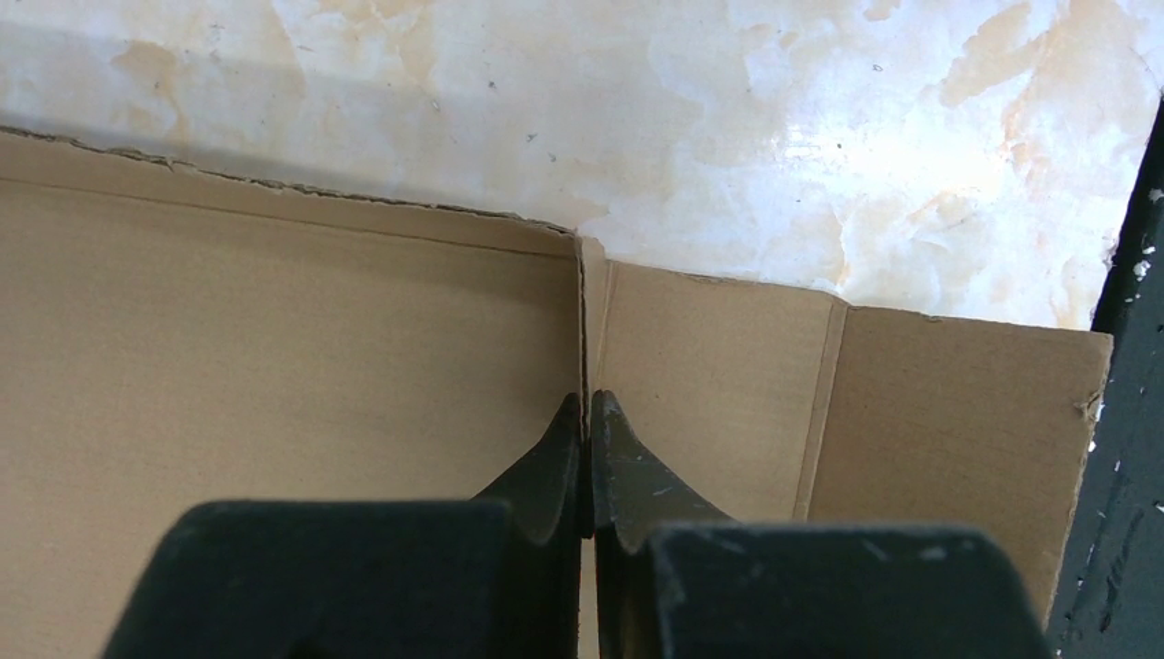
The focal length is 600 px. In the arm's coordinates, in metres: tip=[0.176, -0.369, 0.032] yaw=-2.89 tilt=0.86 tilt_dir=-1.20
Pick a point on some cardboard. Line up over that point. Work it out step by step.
Cardboard: pixel (288, 342)
Going straight down, the gripper lands at: (600, 396)
Gap right in the picture ≈ -0.093 m
Gap up in the picture ≈ 0.015 m
Picture right, in the arm's axes = (cos(yaw), sin(yaw)) = (cos(-2.89), sin(-2.89)) = (-0.969, -0.249)
Picture up, in the arm's axes = (-sin(yaw), cos(yaw)) = (0.249, -0.969)
Move = gap right · picture right + gap up · picture up = -0.093 · (-0.969, -0.249) + 0.015 · (0.249, -0.969) = (0.094, 0.009) m
Goal = tip + move = (0.176, -0.369) + (0.094, 0.009) = (0.270, -0.360) m
Length of the move = √(0.094² + 0.009²) = 0.094 m
Lined up already (within 0.02 m)? 0.094 ≥ 0.02, so no
